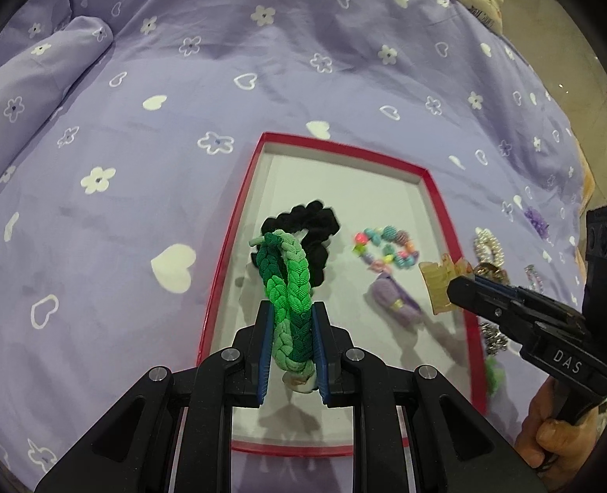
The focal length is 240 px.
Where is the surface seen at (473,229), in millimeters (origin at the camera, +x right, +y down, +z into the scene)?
(235, -23, 272)

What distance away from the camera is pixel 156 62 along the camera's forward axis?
0.895 ft

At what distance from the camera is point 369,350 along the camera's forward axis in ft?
0.544

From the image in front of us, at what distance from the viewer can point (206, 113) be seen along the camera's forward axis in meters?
0.264

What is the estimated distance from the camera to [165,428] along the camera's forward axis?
0.152 feet

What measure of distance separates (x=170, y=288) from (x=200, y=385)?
117 millimetres

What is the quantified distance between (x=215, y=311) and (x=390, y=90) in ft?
1.513

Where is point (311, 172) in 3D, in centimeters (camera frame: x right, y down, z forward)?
(0.9, -8.2, 25.9)

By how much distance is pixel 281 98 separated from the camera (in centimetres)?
30.7

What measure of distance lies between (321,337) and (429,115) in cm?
47.6

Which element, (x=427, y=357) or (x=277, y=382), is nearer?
(x=277, y=382)

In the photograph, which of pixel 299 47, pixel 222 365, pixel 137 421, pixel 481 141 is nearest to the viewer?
pixel 137 421

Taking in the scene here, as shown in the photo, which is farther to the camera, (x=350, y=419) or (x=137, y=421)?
(x=350, y=419)

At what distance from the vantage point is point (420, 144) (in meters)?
0.330

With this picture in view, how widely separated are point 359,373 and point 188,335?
12.2cm

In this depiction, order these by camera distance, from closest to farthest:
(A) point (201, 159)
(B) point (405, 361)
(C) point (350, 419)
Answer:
(C) point (350, 419), (B) point (405, 361), (A) point (201, 159)

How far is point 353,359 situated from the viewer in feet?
0.252

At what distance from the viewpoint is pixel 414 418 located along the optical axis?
0.054 meters

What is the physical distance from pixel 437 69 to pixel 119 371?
667 mm

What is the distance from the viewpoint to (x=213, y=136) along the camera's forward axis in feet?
0.813

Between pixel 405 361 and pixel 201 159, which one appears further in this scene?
pixel 201 159

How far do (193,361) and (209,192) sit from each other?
0.146 m

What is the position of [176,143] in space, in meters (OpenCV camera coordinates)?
(-0.142, -0.117, 0.229)
